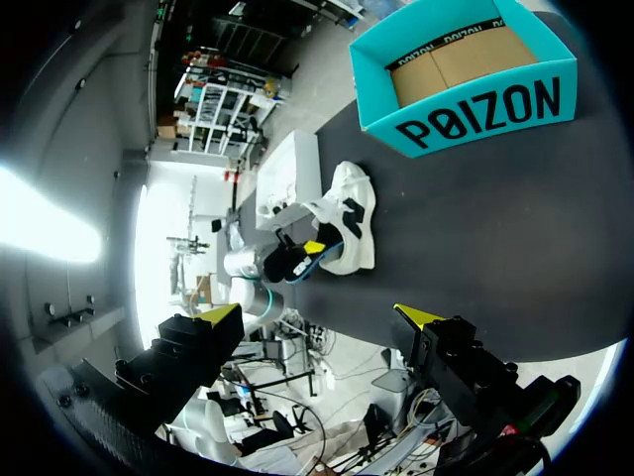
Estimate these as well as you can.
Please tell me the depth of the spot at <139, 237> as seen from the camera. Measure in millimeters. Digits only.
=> 3350
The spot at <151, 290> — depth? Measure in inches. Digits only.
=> 130.6
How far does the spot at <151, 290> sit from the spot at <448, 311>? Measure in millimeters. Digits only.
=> 4976
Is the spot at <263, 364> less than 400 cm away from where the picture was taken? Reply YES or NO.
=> YES
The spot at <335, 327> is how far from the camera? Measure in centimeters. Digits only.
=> 59.5
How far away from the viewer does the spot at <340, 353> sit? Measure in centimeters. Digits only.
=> 164.8
